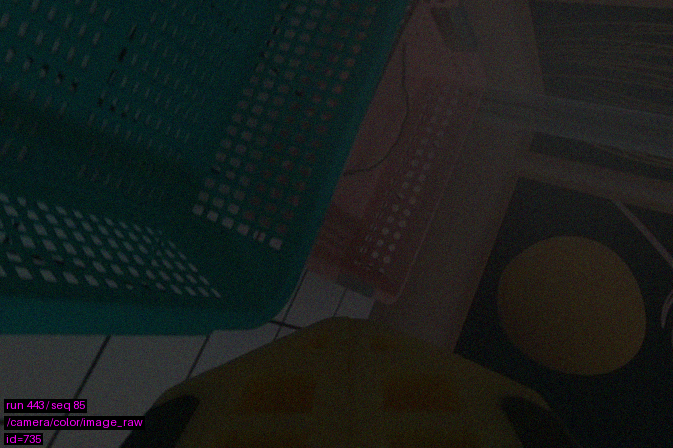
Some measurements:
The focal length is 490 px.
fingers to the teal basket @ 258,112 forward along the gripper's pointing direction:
27.5 centimetres
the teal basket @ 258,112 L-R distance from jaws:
left: 6.5 centimetres
